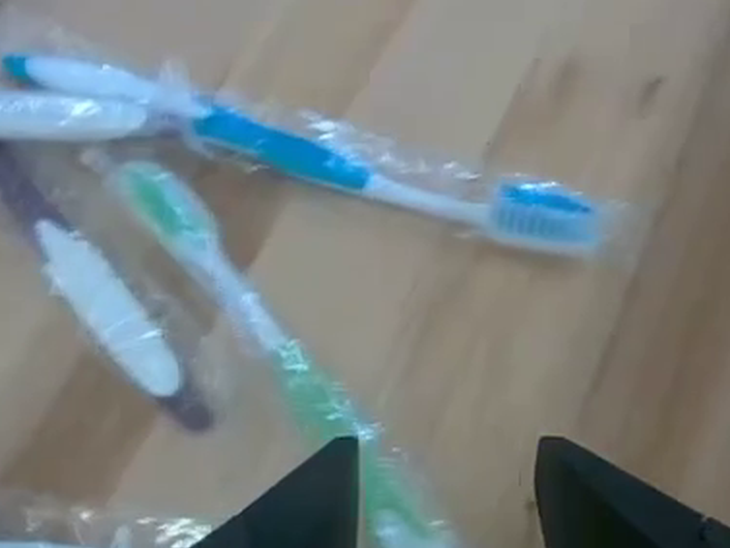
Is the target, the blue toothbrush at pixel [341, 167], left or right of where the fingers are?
left
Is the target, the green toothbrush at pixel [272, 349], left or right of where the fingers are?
left
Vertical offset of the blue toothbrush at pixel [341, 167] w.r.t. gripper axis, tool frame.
up: 1.6 in
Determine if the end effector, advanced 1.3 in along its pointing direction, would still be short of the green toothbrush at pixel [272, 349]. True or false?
true
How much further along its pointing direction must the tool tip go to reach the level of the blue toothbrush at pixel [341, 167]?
3.6 in
